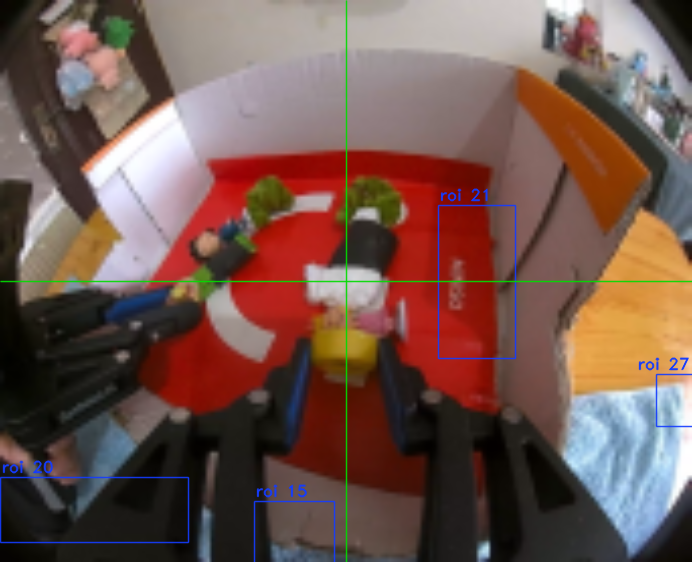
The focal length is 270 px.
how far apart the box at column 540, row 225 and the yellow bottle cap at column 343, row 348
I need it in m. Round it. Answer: 0.11 m
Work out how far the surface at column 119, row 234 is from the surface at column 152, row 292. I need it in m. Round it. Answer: 0.07 m
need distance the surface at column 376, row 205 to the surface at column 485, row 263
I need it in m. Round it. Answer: 0.08 m
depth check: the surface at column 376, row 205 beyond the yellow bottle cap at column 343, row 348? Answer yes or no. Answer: Yes
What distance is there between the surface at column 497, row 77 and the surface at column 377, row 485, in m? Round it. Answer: 0.22 m
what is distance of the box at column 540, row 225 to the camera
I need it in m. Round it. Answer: 0.10 m
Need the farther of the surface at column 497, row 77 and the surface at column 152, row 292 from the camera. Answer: The surface at column 152, row 292
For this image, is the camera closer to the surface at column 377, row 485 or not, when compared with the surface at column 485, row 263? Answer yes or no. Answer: Yes
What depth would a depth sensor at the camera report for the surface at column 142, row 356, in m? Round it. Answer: 0.10 m
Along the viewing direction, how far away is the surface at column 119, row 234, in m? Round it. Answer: 0.15 m
